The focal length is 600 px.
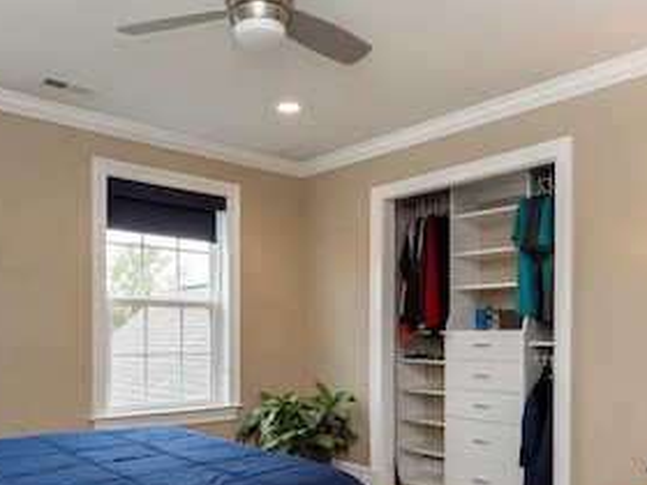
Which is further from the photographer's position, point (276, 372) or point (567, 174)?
point (276, 372)

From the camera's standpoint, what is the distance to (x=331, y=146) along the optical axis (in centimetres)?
466

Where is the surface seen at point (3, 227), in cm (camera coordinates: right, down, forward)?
(-185, -7, 347)

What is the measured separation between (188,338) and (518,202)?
2.47 m

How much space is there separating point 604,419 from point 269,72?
8.36ft

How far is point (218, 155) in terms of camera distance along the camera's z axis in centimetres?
454

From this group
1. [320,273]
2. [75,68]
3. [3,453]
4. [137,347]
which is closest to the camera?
[3,453]

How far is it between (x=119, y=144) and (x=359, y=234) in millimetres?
1793

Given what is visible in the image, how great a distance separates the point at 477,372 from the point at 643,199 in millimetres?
1519

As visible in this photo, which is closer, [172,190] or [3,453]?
[3,453]

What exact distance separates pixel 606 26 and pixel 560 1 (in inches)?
14.5

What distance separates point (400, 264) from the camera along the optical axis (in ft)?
15.3

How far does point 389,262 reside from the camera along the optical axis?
14.7 ft

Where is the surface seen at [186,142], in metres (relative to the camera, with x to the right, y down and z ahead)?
(-0.97, -0.66, 4.33)

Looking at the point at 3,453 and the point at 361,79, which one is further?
the point at 361,79

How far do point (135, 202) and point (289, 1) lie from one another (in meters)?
2.29

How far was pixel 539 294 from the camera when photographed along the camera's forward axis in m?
3.85

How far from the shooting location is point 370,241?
4508 mm

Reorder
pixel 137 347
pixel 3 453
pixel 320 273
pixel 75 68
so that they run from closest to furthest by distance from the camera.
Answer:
pixel 3 453
pixel 75 68
pixel 137 347
pixel 320 273

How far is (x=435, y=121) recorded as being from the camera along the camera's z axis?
411cm

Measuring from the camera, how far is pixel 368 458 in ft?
14.2

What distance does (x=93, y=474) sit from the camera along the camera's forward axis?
1.94 m

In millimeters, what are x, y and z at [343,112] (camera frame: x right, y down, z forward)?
(108, -774, 3953)
